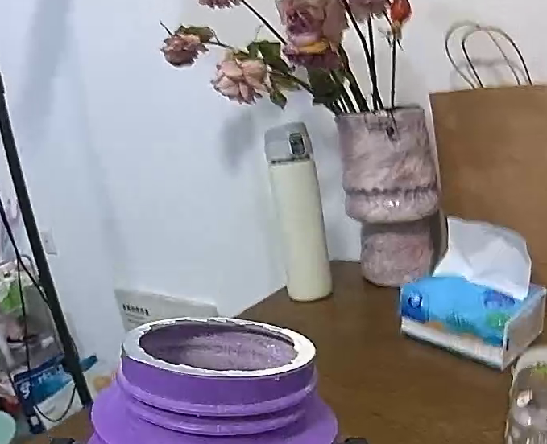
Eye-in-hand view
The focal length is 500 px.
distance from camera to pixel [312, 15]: 51.8 cm
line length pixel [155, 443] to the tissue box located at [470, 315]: 42.8 cm
